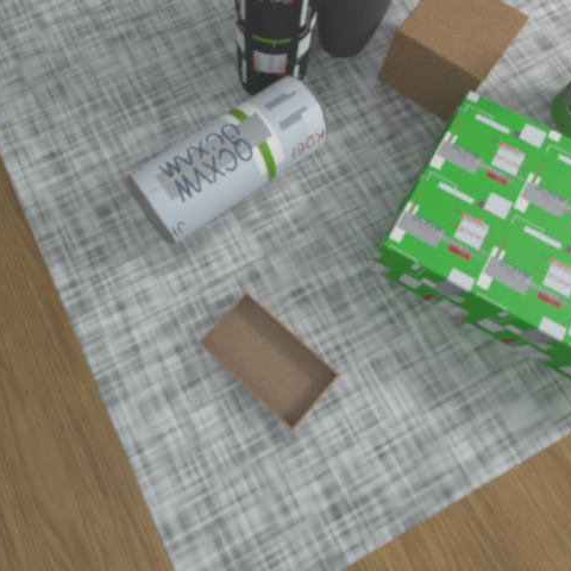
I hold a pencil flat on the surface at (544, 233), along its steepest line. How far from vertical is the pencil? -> 90 degrees
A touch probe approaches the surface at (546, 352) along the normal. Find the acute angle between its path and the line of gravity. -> 90 degrees
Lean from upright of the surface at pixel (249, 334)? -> 90 degrees
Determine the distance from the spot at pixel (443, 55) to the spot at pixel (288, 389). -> 0.245 metres
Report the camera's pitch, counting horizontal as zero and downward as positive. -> 75 degrees
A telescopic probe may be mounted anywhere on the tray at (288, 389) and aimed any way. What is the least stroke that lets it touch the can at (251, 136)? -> 0.053 metres
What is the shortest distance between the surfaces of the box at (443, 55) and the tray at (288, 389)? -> 0.200 metres
